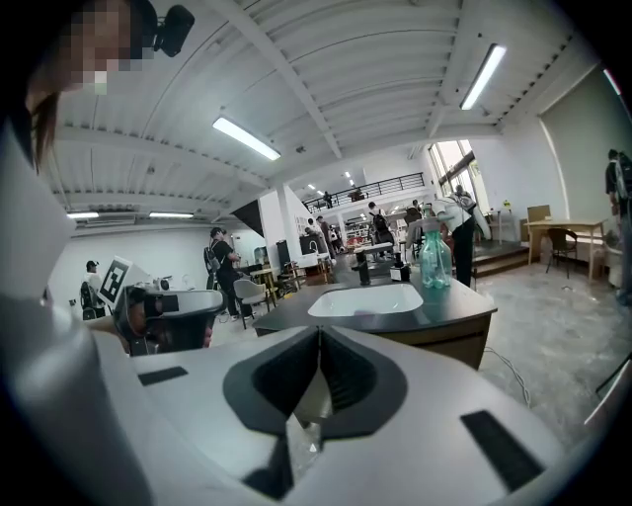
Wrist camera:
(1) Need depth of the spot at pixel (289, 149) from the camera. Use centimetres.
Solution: About 248.6 cm
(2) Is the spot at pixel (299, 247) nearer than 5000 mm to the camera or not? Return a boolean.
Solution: True
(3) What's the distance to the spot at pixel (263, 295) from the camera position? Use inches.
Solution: About 80.2 in
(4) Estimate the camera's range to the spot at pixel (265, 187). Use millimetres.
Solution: About 3383 mm
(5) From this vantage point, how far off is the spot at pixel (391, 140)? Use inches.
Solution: About 94.0 in
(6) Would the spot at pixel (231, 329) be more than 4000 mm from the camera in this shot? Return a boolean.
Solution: False
